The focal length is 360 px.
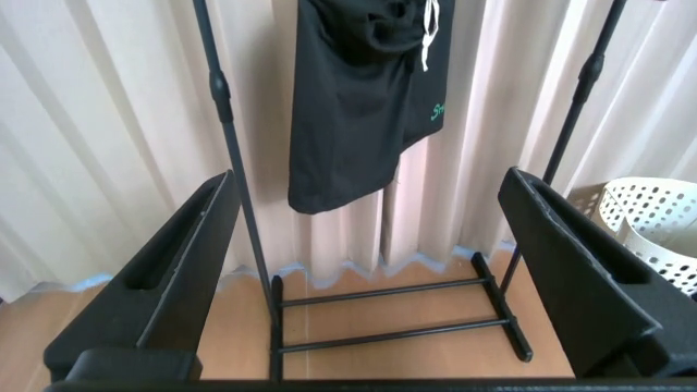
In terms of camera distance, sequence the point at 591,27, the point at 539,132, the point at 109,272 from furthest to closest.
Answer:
1. the point at 109,272
2. the point at 539,132
3. the point at 591,27

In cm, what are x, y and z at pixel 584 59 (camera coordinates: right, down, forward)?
(62.6, -35.2, 92.8)

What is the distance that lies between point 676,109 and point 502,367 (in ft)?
2.972

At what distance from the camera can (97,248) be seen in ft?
3.910

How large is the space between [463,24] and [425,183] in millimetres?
485

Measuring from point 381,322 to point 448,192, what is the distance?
479 millimetres

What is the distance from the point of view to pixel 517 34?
0.854 meters

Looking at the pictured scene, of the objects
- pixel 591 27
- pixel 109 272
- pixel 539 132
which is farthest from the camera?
pixel 109 272

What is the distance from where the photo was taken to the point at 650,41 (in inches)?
34.78

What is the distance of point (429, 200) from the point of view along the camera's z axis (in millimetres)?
1174

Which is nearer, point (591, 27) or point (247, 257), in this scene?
point (591, 27)

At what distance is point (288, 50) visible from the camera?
0.820 metres

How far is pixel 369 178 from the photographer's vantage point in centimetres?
68.0

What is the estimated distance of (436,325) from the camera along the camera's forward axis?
1.163 m

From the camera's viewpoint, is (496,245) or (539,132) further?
(496,245)

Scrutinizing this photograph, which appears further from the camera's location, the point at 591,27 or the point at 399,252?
the point at 399,252

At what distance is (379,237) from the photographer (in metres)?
1.241

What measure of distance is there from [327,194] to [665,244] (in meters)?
1.363

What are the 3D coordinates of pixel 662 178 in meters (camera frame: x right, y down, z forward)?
(1.078, -0.053, 1.202)

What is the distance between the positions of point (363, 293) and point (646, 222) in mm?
1057

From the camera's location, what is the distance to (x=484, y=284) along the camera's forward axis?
1.271 m

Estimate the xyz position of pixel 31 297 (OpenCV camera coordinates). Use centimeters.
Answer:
(-116.4, 38.7, 131.5)

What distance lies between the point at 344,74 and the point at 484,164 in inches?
28.63
